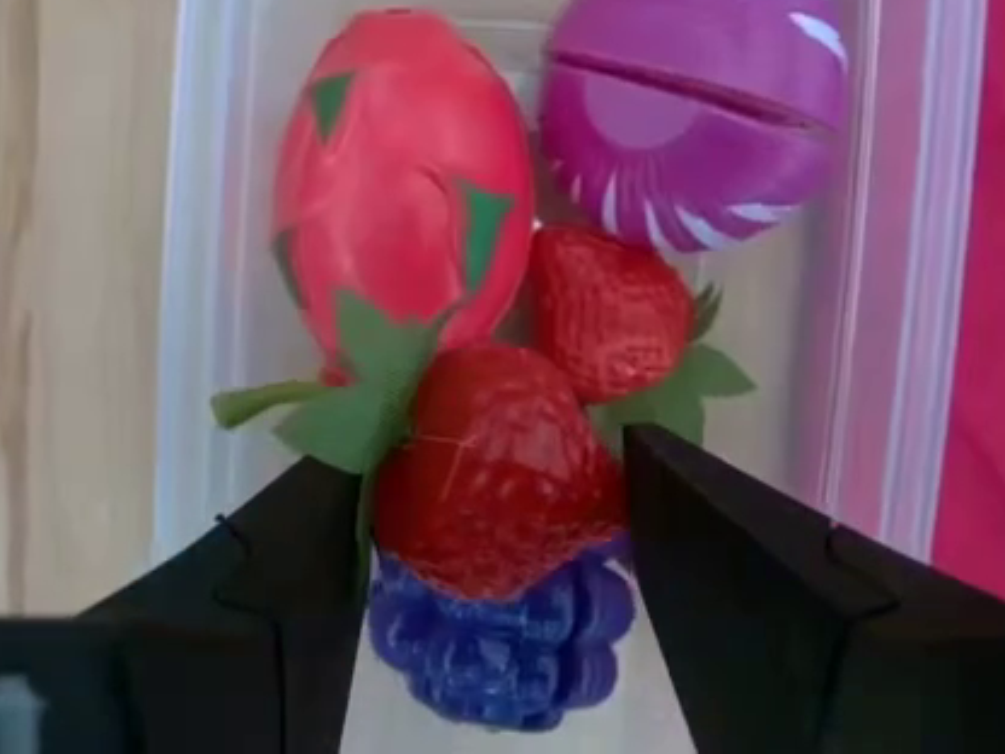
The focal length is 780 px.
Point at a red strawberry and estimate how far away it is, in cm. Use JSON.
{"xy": [501, 499], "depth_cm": 9.0}
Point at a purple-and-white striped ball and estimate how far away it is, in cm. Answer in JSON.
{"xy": [694, 85], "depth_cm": 12.8}
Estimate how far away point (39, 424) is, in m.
0.174
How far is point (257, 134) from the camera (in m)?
0.170
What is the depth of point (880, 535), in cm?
17.4
